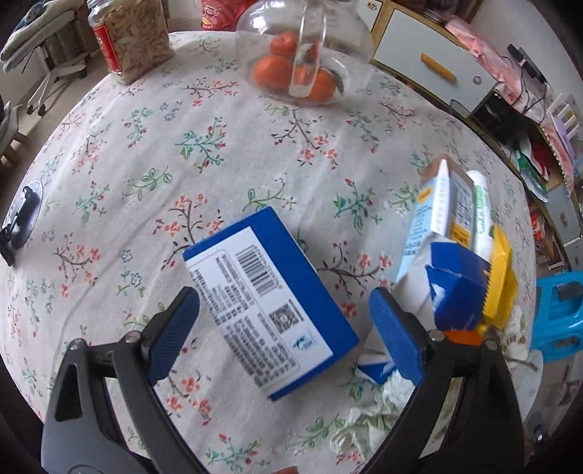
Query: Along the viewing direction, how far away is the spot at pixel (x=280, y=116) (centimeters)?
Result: It's 17.6 cm away.
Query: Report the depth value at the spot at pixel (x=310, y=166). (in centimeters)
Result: About 16.1 cm.
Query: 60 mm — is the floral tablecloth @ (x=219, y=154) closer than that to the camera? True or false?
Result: False
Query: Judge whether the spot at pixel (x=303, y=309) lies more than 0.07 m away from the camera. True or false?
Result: True
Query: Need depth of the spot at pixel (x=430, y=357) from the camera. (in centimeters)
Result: 5.7 cm or so.
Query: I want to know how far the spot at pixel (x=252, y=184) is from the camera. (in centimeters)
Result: I'd say 15.1 cm.
